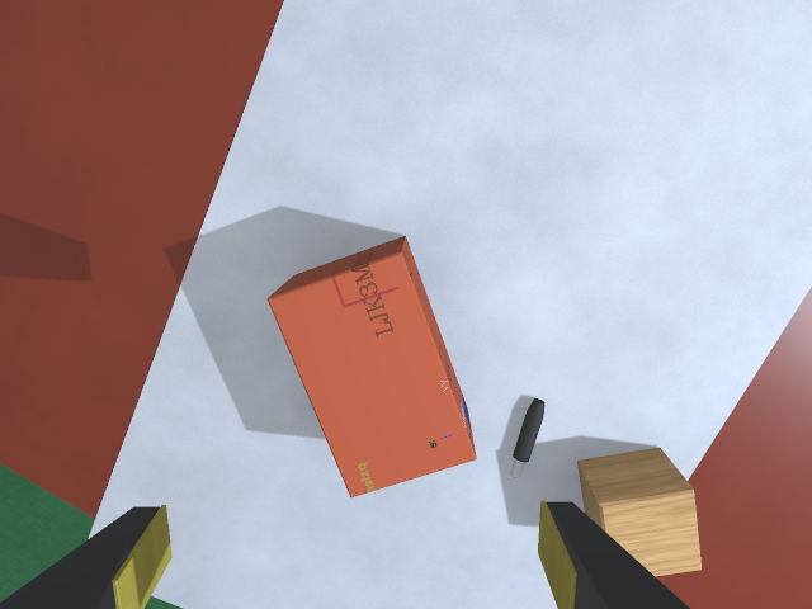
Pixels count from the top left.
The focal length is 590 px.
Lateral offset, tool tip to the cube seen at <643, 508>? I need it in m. 0.121 metres to the right.
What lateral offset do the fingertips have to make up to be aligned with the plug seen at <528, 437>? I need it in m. 0.076 metres to the right.
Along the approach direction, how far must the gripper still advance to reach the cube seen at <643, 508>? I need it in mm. About 109 millimetres.
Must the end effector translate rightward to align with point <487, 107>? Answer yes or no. Yes.
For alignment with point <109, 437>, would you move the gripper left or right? Left.
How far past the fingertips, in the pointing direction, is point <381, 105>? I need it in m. About 0.159 metres.
